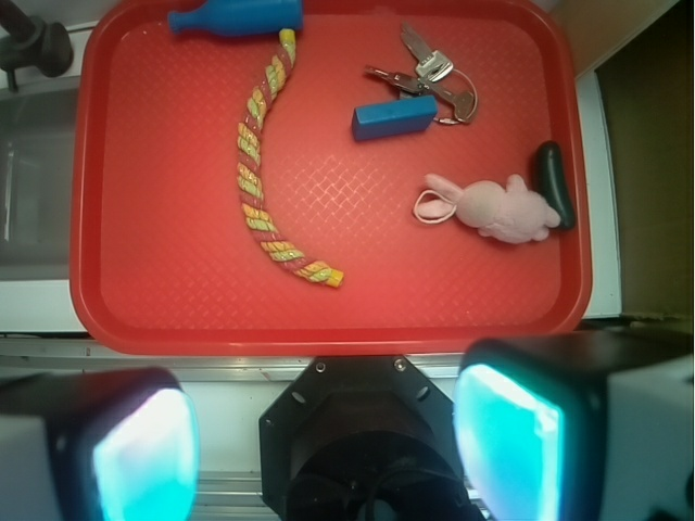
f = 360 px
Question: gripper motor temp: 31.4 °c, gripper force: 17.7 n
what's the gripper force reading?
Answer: 17.7 n

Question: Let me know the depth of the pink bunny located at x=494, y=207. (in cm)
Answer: 25.6 cm

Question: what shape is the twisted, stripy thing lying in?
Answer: it's bent into a long curve, a bit like a letter c.

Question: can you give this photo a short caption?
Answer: assorted small items on a red tray

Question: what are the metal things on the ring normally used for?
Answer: opening locks

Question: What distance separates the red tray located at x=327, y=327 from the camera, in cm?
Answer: 28.2 cm

